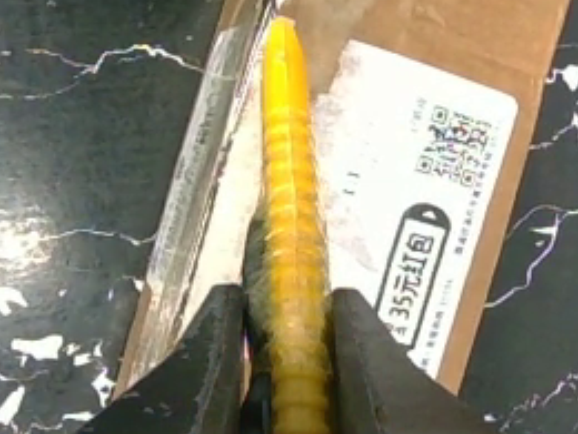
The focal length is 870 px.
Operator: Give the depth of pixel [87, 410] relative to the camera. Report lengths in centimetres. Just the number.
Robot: 26.8
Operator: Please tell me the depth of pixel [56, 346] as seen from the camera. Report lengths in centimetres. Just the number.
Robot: 26.4
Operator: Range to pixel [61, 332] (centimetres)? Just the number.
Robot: 26.3
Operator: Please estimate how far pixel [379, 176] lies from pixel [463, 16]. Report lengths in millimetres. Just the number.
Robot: 42
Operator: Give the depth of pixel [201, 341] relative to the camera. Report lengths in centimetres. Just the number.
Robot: 11.2
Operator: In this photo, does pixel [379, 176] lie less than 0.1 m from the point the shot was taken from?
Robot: No
